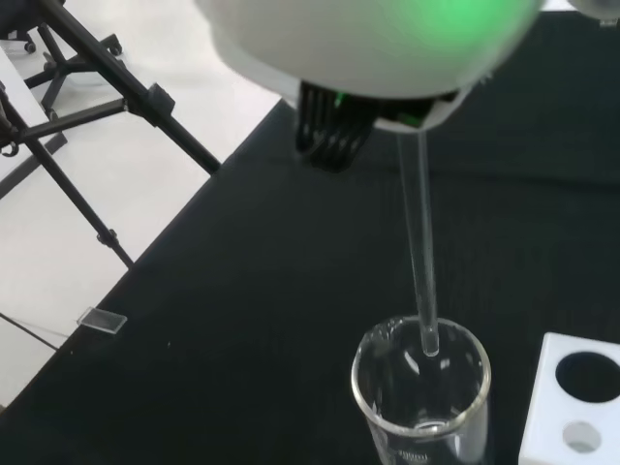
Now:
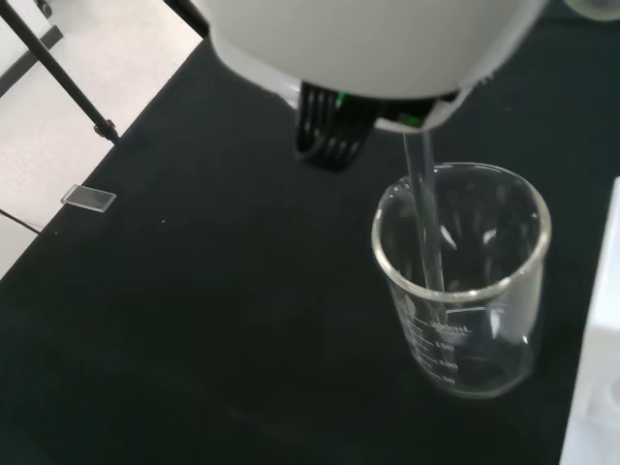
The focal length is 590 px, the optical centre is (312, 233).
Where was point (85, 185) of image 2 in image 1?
[99, 308]
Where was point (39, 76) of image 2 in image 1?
[41, 179]
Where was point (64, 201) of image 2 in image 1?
[79, 323]
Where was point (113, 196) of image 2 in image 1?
[125, 318]
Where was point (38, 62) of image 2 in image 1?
[41, 166]
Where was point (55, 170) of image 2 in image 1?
[51, 270]
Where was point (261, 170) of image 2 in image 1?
[257, 297]
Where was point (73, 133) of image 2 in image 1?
[71, 234]
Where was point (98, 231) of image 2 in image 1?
[109, 351]
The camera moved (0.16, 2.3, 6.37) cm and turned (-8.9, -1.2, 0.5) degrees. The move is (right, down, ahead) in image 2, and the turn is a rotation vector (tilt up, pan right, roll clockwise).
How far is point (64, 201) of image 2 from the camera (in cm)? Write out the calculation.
In image 1: (79, 323)
Lens distortion: small
Corrected for the turn = (79, 323) rotated by (8.9, 1.2, -0.5) degrees = (96, 232)
Shift in x = 96 - 64 = 32 px
Pixels from centre = 96 - 312 = -216 px
Depth = (focal length × move right - pixels from centre × move ahead) / shift = (590 × 0.16 - (-216) × 6.37) / 32 = (94.4 - (-1375.92)) / 32 = 1470.32 / 32 = 45.9 cm
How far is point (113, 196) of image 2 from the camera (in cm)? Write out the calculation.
In image 1: (125, 318)
Lens distortion: small
Corrected for the turn = (125, 318) rotated by (8.9, 1.2, -0.5) degrees = (141, 227)
Shift in y = 227 - 196 = 31 px
Pixels from centre = 227 - 233 = -6 px
Depth = (focal length × move down - pixels from centre × move ahead) / shift = (590 × 2.3 - (-6) × 6.37) / 31 = (1357 - (-38.22)) / 31 = 1395.22 / 31 = 45.0 cm
